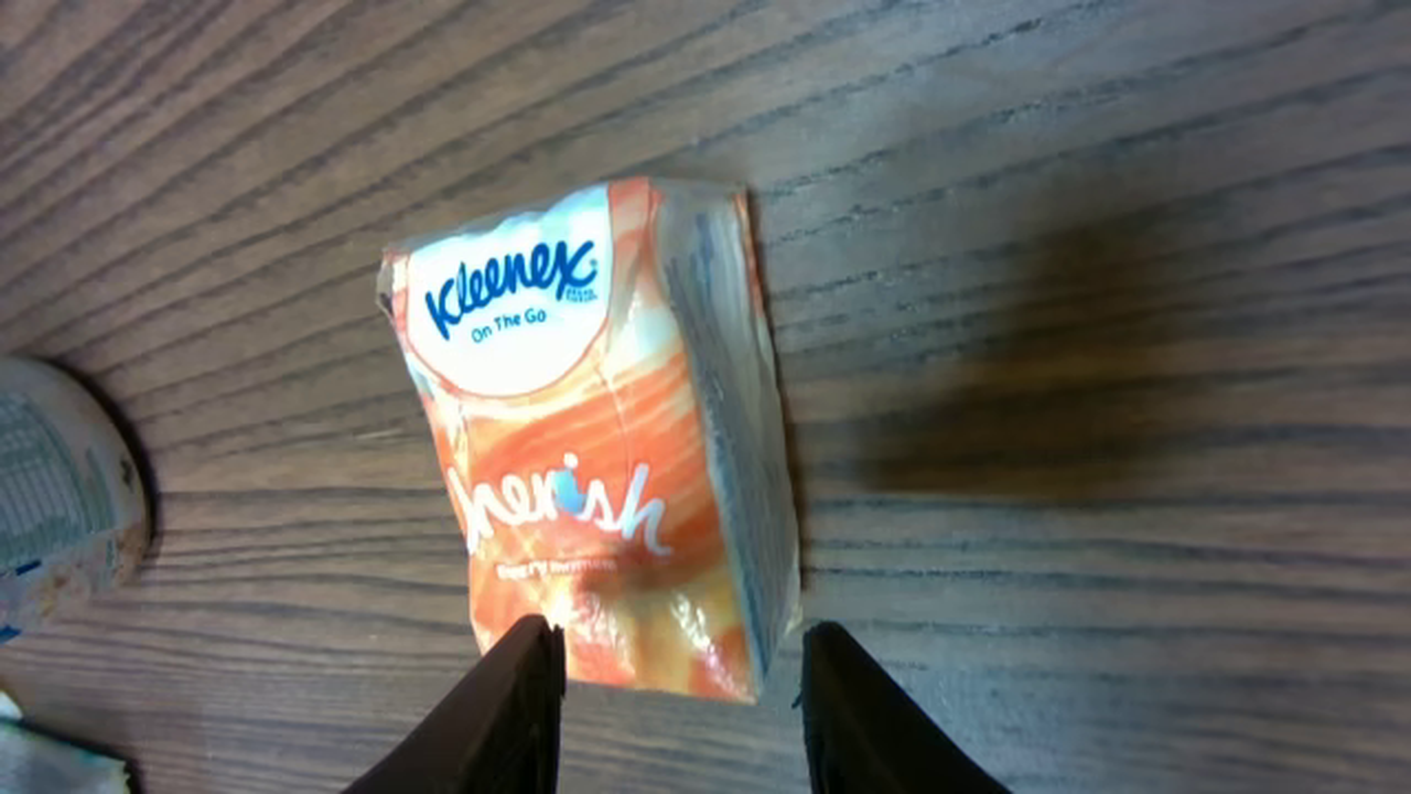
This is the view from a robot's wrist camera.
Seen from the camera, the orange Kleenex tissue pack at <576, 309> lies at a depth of 90 millimetres.
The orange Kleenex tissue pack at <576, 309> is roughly 52 millimetres across.
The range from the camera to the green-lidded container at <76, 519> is 162 millimetres.
